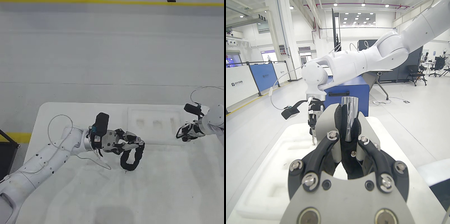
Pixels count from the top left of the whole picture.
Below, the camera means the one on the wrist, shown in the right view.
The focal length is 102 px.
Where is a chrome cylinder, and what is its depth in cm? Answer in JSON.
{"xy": [350, 105], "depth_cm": 12.5}
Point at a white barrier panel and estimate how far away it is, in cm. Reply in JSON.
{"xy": [238, 84], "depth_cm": 277.9}
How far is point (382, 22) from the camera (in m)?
5.86
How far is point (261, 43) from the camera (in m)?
4.65
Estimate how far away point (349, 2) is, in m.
5.02
